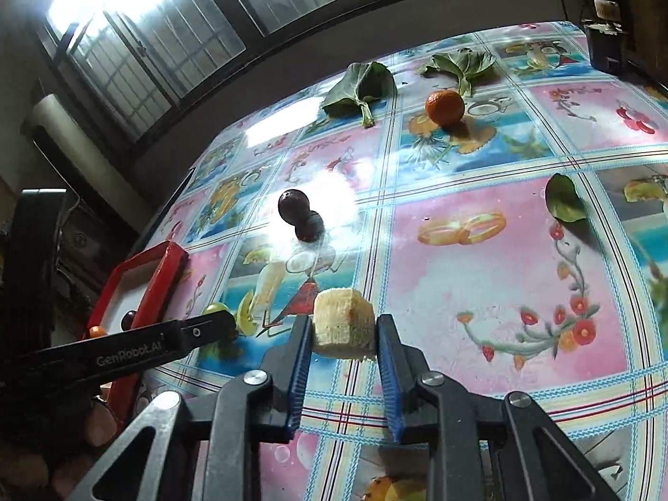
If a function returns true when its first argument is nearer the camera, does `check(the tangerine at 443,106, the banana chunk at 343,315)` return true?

no

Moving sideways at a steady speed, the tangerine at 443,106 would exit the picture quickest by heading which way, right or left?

right

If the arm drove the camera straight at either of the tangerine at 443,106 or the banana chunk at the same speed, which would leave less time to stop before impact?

the banana chunk

